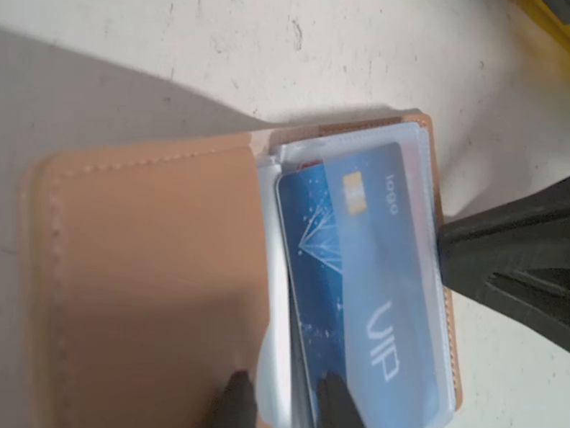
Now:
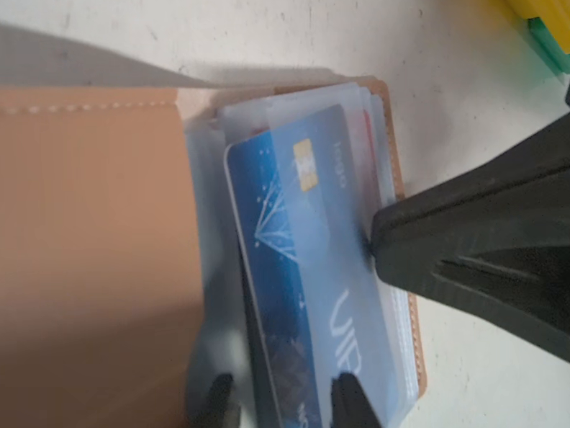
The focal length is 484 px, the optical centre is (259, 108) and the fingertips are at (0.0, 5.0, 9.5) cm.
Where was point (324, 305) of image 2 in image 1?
[363, 311]
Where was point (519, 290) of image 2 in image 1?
[559, 305]
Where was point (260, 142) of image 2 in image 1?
[310, 173]
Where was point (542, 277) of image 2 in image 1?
out of view
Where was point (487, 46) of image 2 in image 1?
[558, 96]
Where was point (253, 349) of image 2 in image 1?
[292, 342]
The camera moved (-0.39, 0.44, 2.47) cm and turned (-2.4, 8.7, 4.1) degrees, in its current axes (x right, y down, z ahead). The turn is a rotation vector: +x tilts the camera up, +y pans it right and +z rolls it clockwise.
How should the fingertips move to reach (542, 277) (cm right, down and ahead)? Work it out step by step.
Match in image 1: out of view, so can't triangulate
Depth by eye ≈ 14.7 cm
Right of the camera ≈ 8.5 cm
Down from the camera ≈ 4.8 cm
Offset = (right, down, depth) - fingertips = (8.5, 4.8, 14.7) - (0.0, 5.0, 9.5) = (8.5, -0.2, 5.2) cm
Between the fingers? no
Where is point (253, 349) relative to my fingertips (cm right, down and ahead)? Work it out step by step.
Match in image 1: (292, 342)
Lens distortion: small, but non-square pixels can throw off triangulation
Depth by eye ≈ 12.1 cm
Right of the camera ≈ -0.2 cm
Down from the camera ≈ 5.6 cm
Offset = (right, down, depth) - fingertips = (-0.2, 5.6, 12.1) - (0.0, 5.0, 9.5) = (-0.2, 0.6, 2.6) cm
Between the fingers? no
